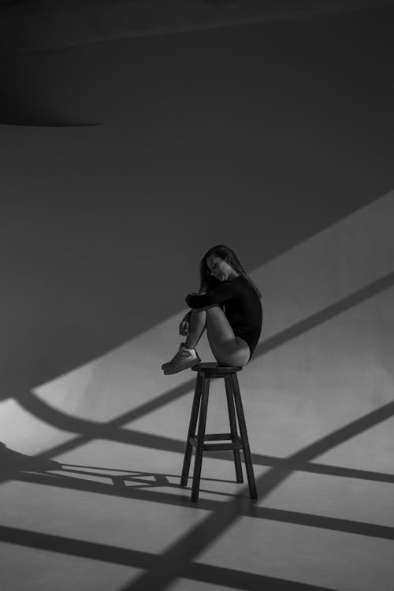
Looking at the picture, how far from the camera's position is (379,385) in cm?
461

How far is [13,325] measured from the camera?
5203mm

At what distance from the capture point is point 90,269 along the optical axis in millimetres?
5152

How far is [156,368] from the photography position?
199 inches

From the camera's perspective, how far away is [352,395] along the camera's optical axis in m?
4.66

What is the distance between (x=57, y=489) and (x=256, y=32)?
3.32 meters

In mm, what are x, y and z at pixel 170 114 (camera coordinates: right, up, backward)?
(-192, 1319, -5043)

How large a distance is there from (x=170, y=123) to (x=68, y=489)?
8.77ft

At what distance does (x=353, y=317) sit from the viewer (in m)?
4.67

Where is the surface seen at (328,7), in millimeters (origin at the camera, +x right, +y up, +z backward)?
(885, 1931, -4637)

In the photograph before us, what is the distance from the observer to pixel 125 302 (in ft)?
16.7

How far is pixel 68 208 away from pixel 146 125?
85 cm

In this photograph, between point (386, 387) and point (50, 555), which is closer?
point (50, 555)

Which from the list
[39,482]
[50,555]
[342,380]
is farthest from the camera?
[342,380]

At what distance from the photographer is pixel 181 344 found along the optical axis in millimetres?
3885

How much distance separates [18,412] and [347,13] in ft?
11.9

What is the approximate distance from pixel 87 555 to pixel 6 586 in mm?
409

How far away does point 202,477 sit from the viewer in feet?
13.8

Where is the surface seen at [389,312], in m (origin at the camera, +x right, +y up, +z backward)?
(1.28, -0.11, -4.60)

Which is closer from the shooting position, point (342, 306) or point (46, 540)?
point (46, 540)

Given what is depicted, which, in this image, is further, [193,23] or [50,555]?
[193,23]

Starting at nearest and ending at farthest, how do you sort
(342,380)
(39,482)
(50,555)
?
(50,555), (39,482), (342,380)

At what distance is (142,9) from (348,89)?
1.57 meters
